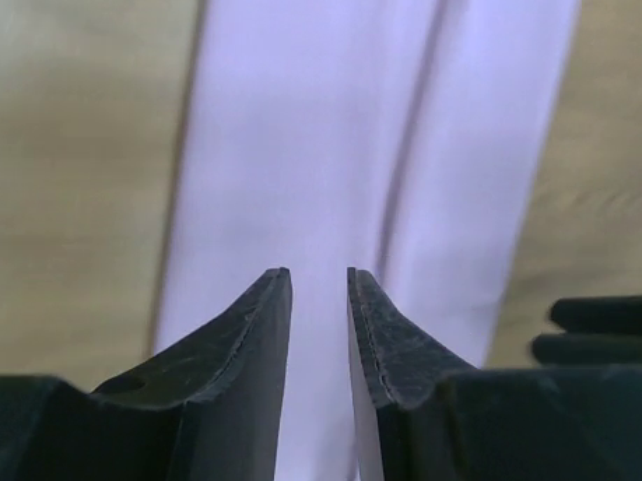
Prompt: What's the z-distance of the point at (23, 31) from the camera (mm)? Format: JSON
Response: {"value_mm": 179}

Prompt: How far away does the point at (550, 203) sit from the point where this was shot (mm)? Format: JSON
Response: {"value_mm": 314}

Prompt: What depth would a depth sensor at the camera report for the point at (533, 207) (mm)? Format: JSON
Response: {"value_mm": 309}

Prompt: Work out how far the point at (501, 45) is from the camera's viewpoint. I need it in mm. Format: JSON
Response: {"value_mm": 268}

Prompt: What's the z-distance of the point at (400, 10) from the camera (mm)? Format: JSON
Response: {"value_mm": 236}

